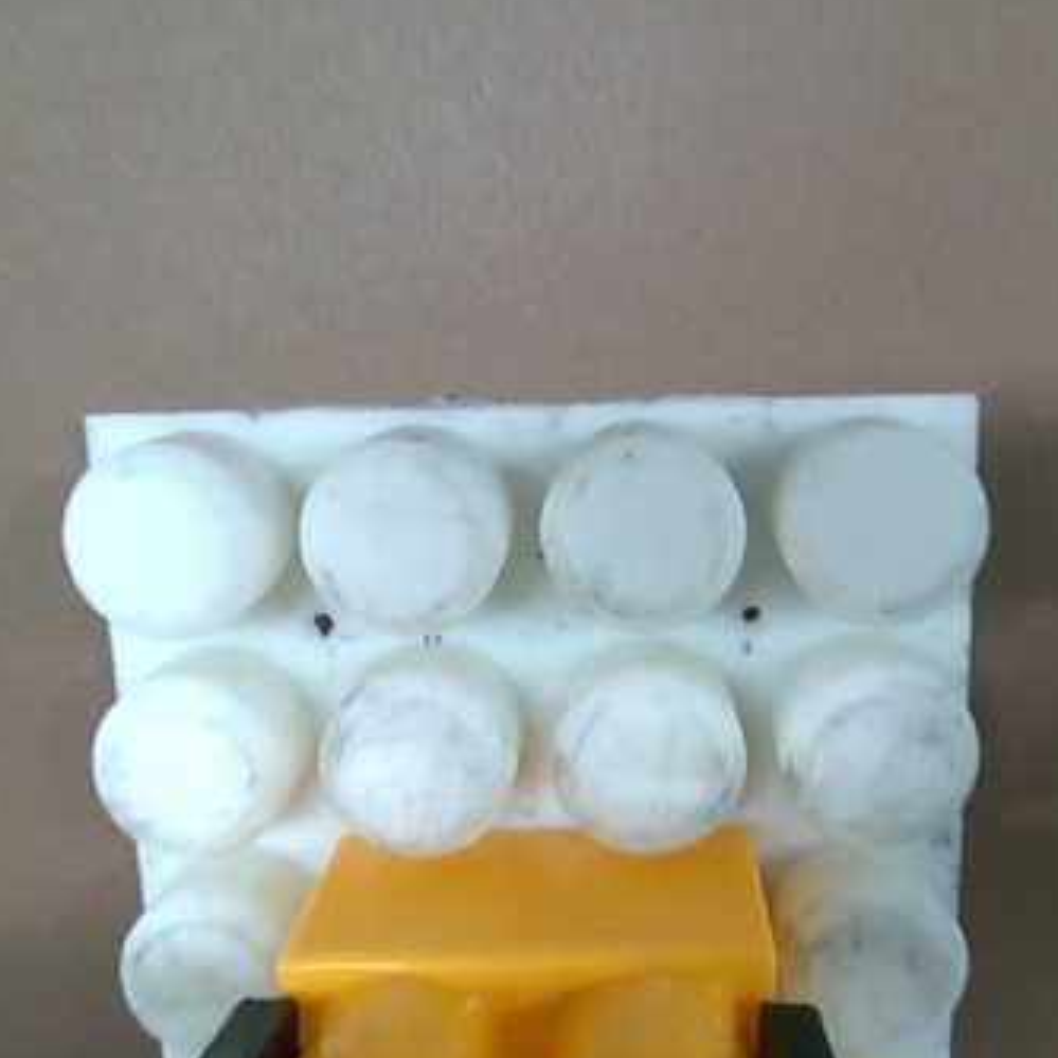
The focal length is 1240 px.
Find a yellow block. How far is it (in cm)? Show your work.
Pixel: (519, 996)
Edges: (305, 1042), (749, 1036)
Size in the image = √((749 − 305)² + (1042 − 1036)²) = 444 px
Actual size ≈ 5.1 cm
Distance = focal length × actual size / size in the image = 1240 × 5.1 / 444 = 14.2 cm
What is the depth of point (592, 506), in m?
0.16
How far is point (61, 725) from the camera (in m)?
0.20
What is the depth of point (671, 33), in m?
0.17
